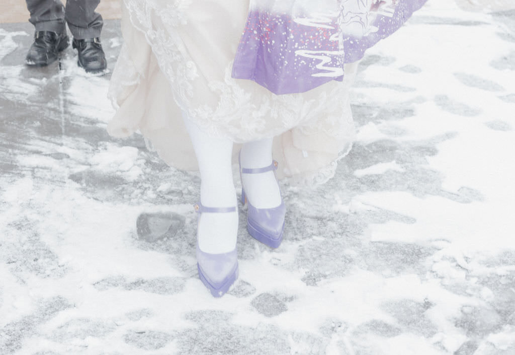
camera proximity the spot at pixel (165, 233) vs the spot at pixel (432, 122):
spot at pixel (165, 233)
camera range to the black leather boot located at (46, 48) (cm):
278
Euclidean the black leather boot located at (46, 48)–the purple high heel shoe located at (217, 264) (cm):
126
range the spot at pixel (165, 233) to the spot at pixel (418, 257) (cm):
60
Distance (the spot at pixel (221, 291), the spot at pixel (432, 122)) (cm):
100
